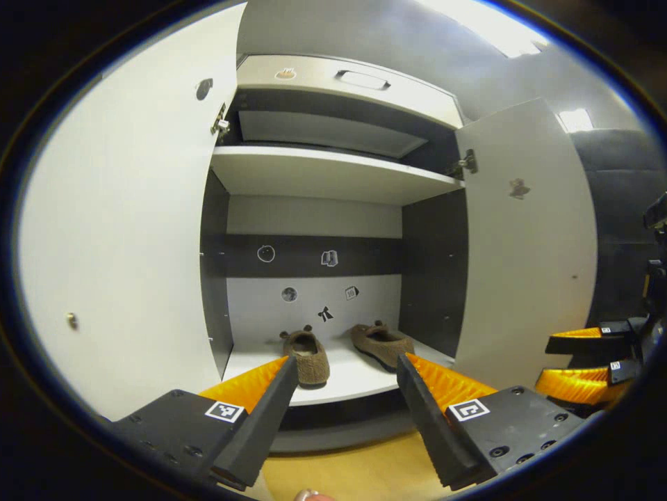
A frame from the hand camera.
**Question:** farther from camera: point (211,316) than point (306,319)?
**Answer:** Nope

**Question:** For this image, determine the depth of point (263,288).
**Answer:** 54.3 centimeters

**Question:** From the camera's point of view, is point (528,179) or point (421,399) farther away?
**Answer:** Point (528,179)

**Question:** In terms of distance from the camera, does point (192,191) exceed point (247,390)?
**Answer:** Yep

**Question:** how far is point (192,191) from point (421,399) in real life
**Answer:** 30.3 centimeters

